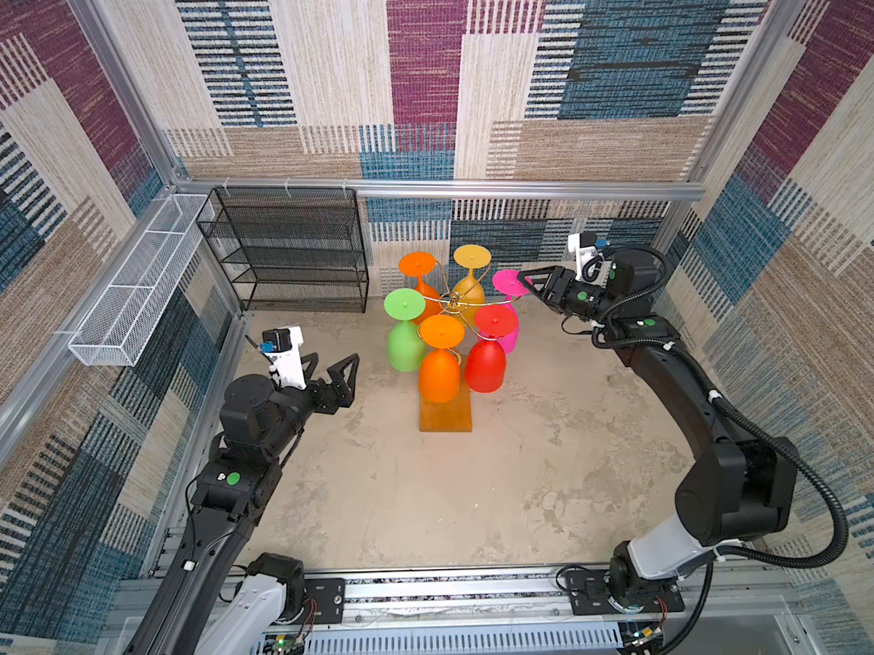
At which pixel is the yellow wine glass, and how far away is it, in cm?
(468, 295), 90.1 cm
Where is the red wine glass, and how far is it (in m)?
(485, 357), 0.777 m
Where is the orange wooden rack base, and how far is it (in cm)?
(455, 416), 97.0 cm
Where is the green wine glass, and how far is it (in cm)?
(404, 305), 75.2 cm
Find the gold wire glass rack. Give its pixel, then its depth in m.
(452, 298), 0.777 m
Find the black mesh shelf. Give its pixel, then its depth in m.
(281, 249), 1.126 m
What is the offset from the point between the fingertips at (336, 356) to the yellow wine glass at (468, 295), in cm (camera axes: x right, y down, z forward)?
24.7, -12.4, 20.2
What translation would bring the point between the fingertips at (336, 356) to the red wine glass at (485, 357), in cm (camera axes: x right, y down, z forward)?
26.4, 0.5, 7.8
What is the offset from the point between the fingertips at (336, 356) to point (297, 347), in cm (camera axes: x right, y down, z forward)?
-3.4, -1.7, -10.2
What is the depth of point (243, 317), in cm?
123.6
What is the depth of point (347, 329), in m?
1.171
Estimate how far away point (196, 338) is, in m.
1.060
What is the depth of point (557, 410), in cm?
100.4
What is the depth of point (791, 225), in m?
0.736
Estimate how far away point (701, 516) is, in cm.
47.4
